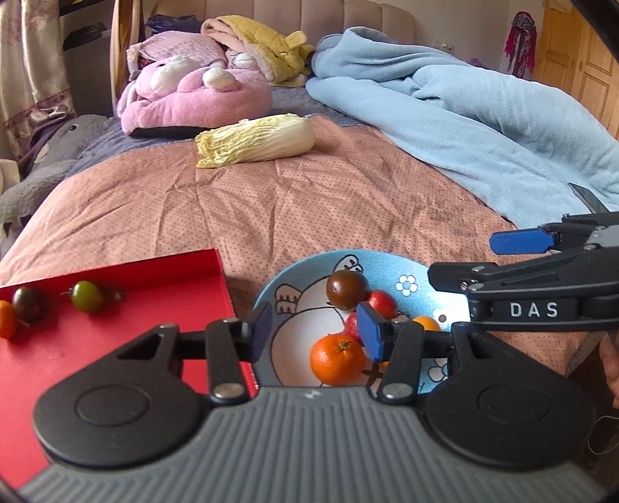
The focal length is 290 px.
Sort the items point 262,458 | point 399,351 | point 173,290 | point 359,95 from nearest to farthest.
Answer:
1. point 262,458
2. point 399,351
3. point 173,290
4. point 359,95

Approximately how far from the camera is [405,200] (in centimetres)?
40.5

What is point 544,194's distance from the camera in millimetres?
356

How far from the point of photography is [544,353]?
203 mm

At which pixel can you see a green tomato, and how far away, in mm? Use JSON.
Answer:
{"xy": [87, 296], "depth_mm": 200}

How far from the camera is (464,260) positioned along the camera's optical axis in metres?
0.31

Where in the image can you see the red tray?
[116, 341]

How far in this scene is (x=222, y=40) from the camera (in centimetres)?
102.9

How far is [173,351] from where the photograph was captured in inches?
3.14

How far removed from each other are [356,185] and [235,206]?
0.18m

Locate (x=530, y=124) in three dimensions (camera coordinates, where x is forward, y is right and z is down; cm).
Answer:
(42.4, 43.3, -22.9)

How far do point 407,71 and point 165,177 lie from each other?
0.68 metres

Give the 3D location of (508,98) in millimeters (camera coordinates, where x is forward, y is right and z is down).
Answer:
(429, 389, -282)

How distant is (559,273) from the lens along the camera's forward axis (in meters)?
0.09

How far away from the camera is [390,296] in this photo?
0.815ft

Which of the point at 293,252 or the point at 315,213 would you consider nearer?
the point at 293,252

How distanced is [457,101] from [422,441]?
0.64 metres

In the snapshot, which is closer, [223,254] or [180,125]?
[223,254]

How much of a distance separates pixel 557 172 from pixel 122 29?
1641 millimetres
